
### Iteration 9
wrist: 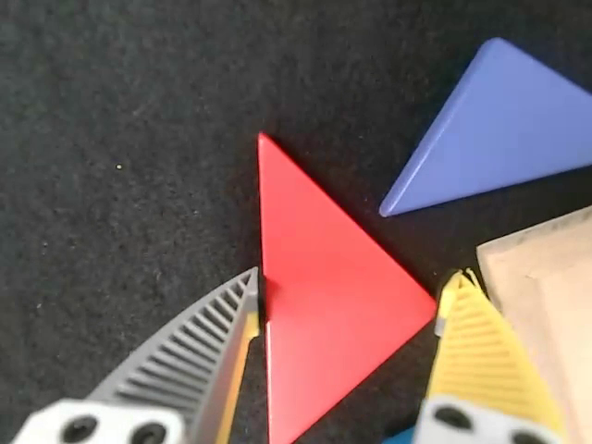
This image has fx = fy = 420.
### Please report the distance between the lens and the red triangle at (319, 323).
11.2 centimetres

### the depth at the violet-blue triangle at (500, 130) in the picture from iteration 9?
9.7 centimetres


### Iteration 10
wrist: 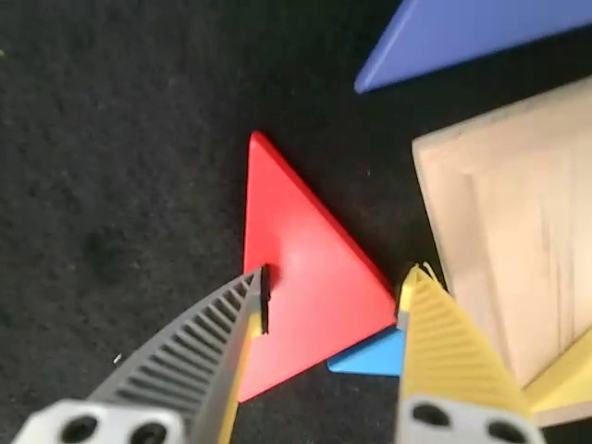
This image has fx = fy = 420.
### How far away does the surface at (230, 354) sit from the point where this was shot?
9.3 centimetres

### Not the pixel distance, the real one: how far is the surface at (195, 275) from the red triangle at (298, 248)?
3.0 centimetres

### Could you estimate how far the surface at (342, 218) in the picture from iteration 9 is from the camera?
10.5 centimetres

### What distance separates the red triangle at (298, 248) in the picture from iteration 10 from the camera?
10.8 centimetres

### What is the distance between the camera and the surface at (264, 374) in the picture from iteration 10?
13.0 centimetres

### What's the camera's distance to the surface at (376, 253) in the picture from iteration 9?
10.7 centimetres

